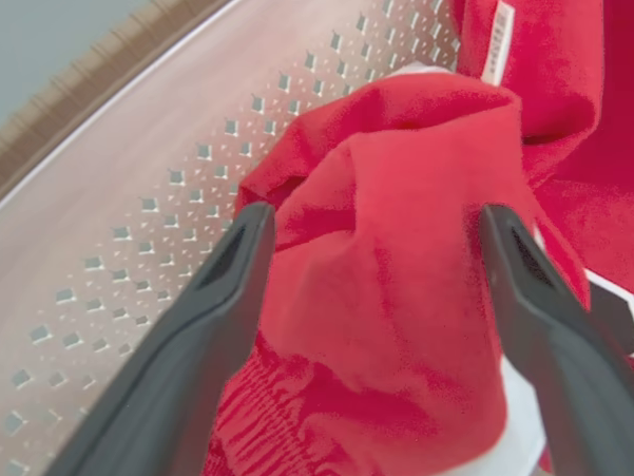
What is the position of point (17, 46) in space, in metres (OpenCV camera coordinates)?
(-0.161, -0.103, 0.278)

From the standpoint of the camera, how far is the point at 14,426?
0.128 m

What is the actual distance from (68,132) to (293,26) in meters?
0.071

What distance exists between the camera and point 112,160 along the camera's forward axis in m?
0.138

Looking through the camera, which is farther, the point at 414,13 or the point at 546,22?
the point at 414,13

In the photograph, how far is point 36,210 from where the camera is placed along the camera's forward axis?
0.420 ft

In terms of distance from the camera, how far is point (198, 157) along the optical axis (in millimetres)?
162

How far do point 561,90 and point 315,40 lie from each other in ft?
0.257

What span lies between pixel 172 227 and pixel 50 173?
50 millimetres

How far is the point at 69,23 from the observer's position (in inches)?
11.08

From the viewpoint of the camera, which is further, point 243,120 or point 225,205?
point 225,205

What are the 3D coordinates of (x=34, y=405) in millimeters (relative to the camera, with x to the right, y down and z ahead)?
(-69, 41, 134)

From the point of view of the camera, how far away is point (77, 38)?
0.912 feet

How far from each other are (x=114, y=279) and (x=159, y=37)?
2.92 inches

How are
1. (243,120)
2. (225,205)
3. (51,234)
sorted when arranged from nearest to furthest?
(51,234) < (243,120) < (225,205)

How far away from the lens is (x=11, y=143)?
11.7 cm

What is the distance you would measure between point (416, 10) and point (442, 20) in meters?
0.015

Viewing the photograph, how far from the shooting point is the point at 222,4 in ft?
0.439

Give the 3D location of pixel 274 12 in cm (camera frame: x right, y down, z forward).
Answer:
(-1.2, -6.5, 14.5)

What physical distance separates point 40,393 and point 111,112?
0.073 metres

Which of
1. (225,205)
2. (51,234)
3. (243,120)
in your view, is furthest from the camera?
(225,205)

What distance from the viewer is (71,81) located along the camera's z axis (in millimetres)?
121
